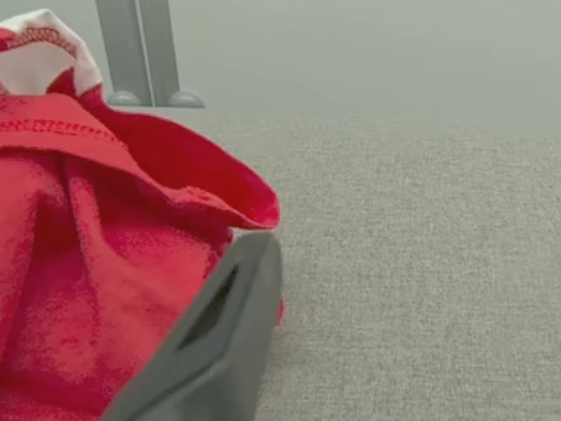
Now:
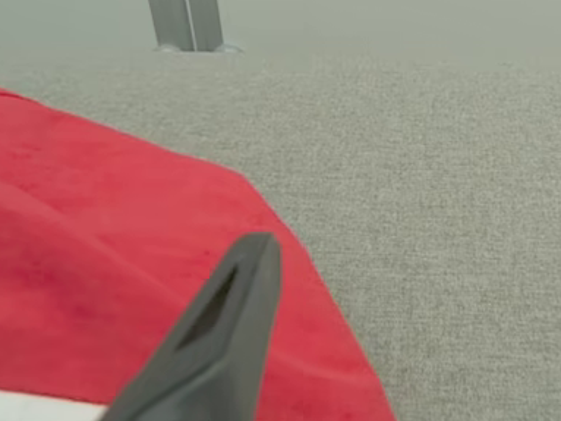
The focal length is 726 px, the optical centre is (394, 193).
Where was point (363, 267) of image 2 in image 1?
[298, 340]
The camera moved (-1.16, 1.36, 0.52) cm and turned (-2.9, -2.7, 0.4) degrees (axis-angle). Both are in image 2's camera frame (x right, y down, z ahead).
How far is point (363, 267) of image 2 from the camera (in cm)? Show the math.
Same point in image 1: (298, 340)
Lens distortion: small
Without the rotation = (298, 340) rotated by (2.9, 2.7, -0.4) degrees = (334, 302)
Shift in y = 302 - 267 = 35 px
Pixels from centre = 302 - 193 = 109 px
Depth = (focal length · move down - pixels from centre · move ahead) / shift = (726 · 1.36 - 109 · 0.52) / 35 = (987.36 - 56.68) / 35 = 930.68 / 35 = 26.6 cm
